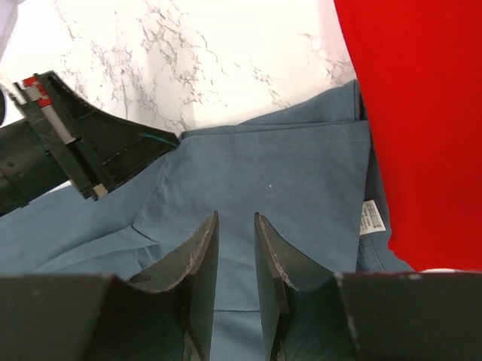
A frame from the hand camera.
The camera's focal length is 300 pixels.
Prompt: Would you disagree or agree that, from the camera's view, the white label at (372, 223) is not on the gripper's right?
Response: Disagree

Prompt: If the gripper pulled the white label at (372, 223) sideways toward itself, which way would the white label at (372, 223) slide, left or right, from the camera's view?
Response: Left

